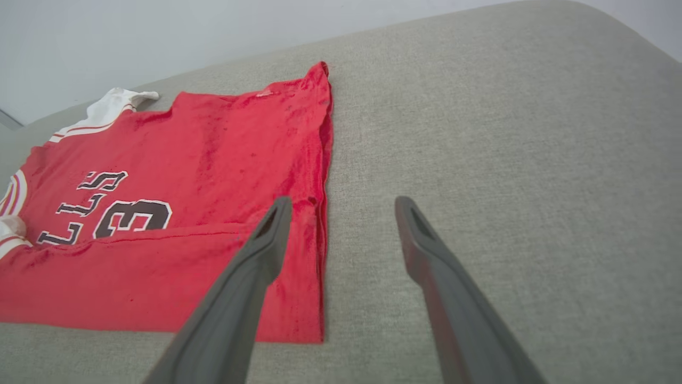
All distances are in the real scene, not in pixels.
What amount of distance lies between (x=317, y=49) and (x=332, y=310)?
13.06 inches

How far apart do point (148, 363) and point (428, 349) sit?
0.586ft

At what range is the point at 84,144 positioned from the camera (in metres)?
0.330

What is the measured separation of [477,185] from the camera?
182 millimetres

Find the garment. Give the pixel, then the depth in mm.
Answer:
[212,150], 254 mm

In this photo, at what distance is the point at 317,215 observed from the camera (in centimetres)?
18.2

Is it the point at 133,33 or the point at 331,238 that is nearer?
the point at 331,238

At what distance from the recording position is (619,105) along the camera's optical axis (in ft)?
0.650

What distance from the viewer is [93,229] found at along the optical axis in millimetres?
231

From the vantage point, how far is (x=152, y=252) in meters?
0.200

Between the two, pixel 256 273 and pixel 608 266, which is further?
pixel 608 266

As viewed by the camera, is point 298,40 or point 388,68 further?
point 298,40

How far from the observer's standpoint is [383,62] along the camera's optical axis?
294mm

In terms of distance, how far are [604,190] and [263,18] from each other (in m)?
0.585

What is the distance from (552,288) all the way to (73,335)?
32.8cm

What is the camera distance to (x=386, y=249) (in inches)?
6.69

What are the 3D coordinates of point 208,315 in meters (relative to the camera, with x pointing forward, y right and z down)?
(0.061, -0.031, 0.030)

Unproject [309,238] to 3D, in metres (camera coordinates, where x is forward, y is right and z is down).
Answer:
(0.173, -0.021, 0.033)
